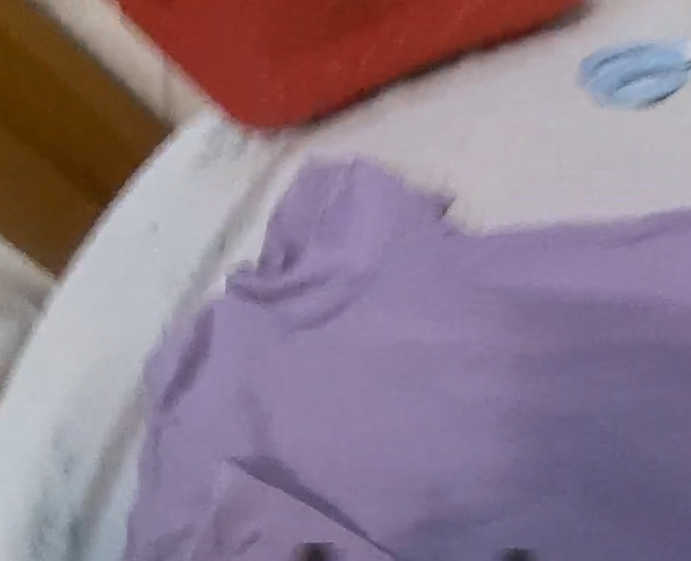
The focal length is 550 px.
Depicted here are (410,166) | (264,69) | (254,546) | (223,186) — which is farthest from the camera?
(223,186)

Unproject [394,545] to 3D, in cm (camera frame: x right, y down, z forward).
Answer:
(1.6, 9.1, 17.5)

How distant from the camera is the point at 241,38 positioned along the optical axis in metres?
0.352

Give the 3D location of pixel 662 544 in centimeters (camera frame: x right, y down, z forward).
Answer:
(9.1, 7.1, 12.5)

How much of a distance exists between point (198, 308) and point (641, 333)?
272mm

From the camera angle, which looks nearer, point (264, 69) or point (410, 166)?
point (410, 166)

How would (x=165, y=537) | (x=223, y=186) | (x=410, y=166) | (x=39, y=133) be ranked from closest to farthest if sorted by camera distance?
(x=165, y=537)
(x=410, y=166)
(x=223, y=186)
(x=39, y=133)

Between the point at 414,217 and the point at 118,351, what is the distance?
0.853 feet

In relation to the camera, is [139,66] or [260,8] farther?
[139,66]

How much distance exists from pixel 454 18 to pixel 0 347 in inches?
49.32

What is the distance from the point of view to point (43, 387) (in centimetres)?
48.5

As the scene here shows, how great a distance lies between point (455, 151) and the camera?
11.96 inches

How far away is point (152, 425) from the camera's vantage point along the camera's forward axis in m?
0.313

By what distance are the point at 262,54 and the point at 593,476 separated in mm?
336

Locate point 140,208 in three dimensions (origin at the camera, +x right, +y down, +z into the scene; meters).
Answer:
(-0.231, -0.091, 0.597)

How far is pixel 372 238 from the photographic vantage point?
0.963ft

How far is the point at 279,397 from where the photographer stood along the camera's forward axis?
0.259 meters

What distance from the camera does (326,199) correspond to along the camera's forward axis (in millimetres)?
345

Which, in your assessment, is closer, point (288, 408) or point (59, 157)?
point (288, 408)

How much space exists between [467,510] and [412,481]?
0.084 feet

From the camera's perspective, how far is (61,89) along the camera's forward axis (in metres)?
0.694

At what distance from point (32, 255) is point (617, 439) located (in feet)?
3.425

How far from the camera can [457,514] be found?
17.0 centimetres
